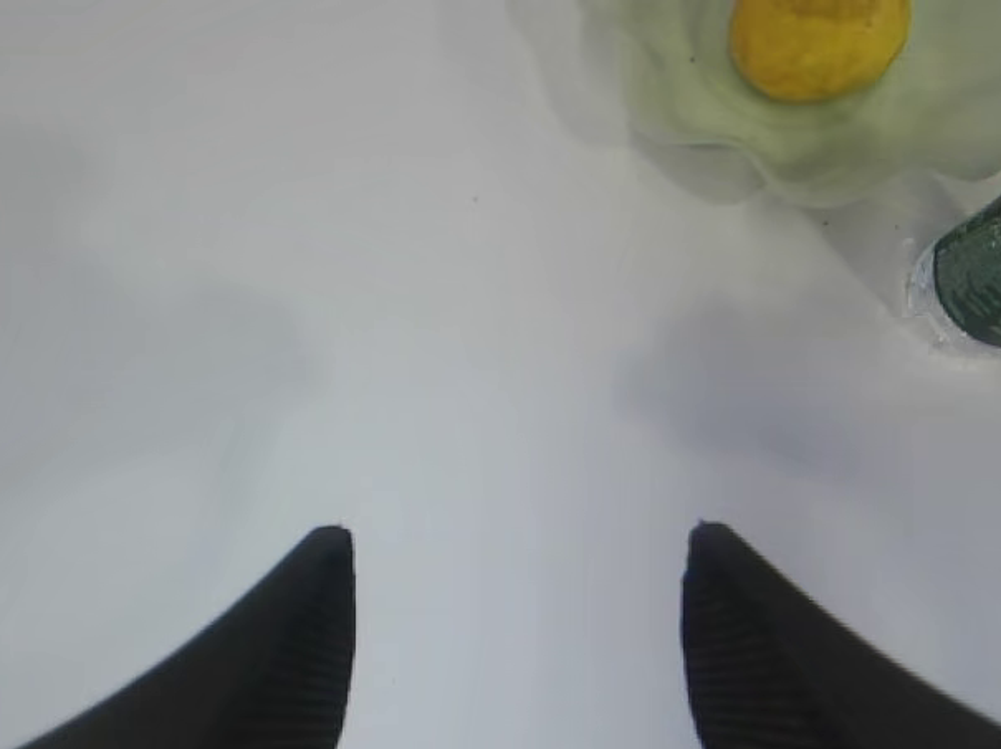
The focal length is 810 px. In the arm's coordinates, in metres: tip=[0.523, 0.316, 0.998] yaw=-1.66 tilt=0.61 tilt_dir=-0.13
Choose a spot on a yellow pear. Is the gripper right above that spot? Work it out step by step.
Yellow pear: pixel (804, 50)
Where the gripper would land: (494, 574)
Error right in the image: about 0.127 m
Error up in the image: about 0.218 m
Image right, in the arm's axes = (cos(yaw), sin(yaw)) = (cos(-1.66), sin(-1.66)) = (-0.089, -0.996)
Image up, in the arm's axes = (-sin(yaw), cos(yaw)) = (0.996, -0.089)
Move = error right * image right + error up * image up = 0.127 * (-0.089, -0.996) + 0.218 * (0.996, -0.089) = (0.206, -0.146) m
Target = tip + move = (0.523, 0.316) + (0.206, -0.146) = (0.729, 0.170) m
Length of the move = sqrt(0.206^2 + (-0.146)^2) = 0.252 m
Lined up (within 0.02 m)? 0.252 >= 0.02, so no
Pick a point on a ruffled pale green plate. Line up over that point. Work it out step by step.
Ruffled pale green plate: pixel (952, 111)
Where the gripper would land: (494, 574)
Error right in the image: about 0.201 m
Error up in the image: about 0.205 m
Image right, in the arm's axes = (cos(yaw), sin(yaw)) = (cos(-1.66), sin(-1.66)) = (-0.089, -0.996)
Image up, in the arm's axes = (-sin(yaw), cos(yaw)) = (0.996, -0.089)
Move = error right * image right + error up * image up = 0.201 * (-0.089, -0.996) + 0.205 * (0.996, -0.089) = (0.186, -0.218) m
Target = tip + move = (0.523, 0.316) + (0.186, -0.218) = (0.709, 0.098) m
Length of the move = sqrt(0.186^2 + (-0.218)^2) = 0.287 m
Lined up before the move (within 0.02 m)? 0.287 >= 0.02, so no
